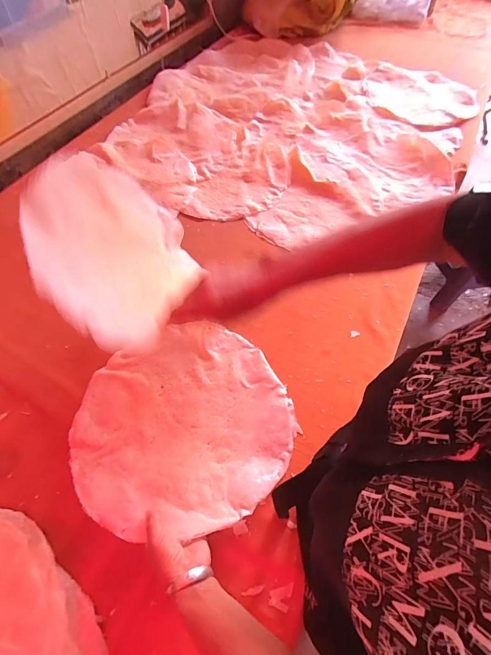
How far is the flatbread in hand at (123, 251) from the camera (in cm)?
48.5
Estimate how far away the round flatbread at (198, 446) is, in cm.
54.2
